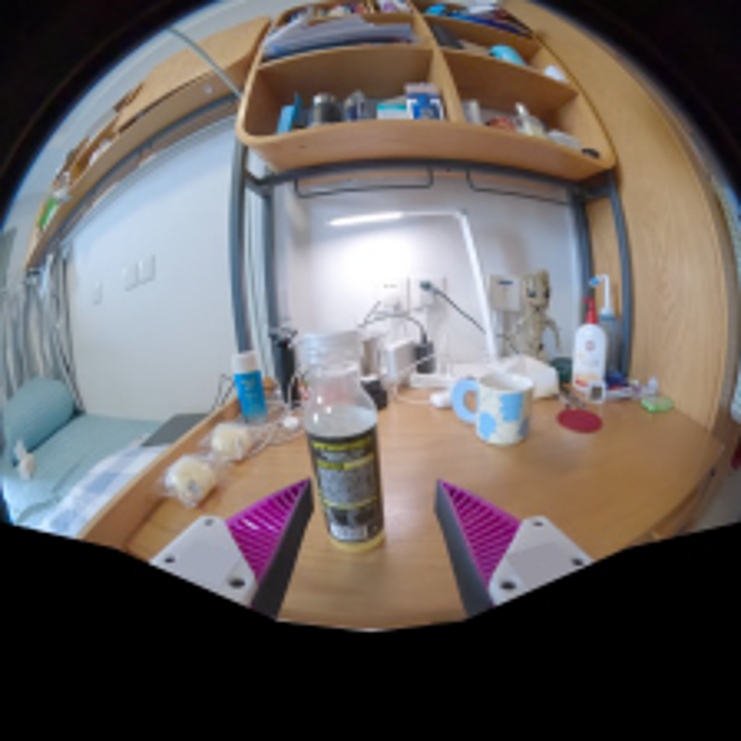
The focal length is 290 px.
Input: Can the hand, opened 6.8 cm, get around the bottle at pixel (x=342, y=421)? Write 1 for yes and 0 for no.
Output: 1
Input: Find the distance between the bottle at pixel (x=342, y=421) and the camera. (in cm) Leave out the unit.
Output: 18.1
